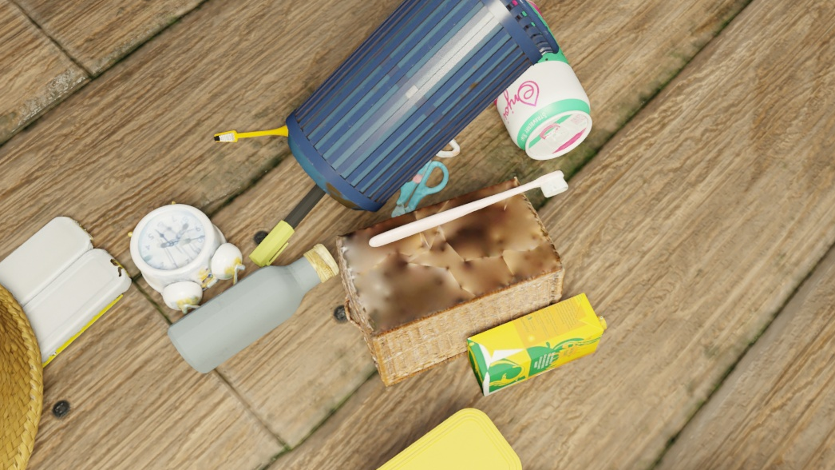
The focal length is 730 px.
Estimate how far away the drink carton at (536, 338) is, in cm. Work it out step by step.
Edge pixels: (473, 369), (603, 318)
Physical size parallel to the image plane ≈ 12.9 cm
Size in the image = sqrt((603 - 473)^2 + (369 - 318)^2) = 140 px
Depth = focal length * physical size / size in the image = 730 * 12.9 / 140 = 67.3 cm
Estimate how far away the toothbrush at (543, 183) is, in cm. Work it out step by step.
Edge pixels: (372, 246), (564, 179)
Physical size parallel to the image plane ≈ 17.6 cm
Size in the image = sqrt((564 - 372)^2 + (246 - 179)^2) = 203 px
Depth = focal length * physical size / size in the image = 730 * 17.6 / 203 = 63.3 cm
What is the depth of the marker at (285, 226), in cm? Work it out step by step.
Edge pixels: (324, 191), (255, 264)
Physical size parallel to the image plane ≈ 10.5 cm
Size in the image = sqrt((324 - 255)^2 + (264 - 191)^2) = 100 px
Depth = focal length * physical size / size in the image = 730 * 10.5 / 100 = 76.7 cm
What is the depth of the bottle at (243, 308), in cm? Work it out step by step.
Edge pixels: (179, 353), (331, 255)
Physical size parallel to the image plane ≈ 17.2 cm
Size in the image = sqrt((331 - 179)^2 + (353 - 255)^2) = 181 px
Depth = focal length * physical size / size in the image = 730 * 17.2 / 181 = 69.4 cm
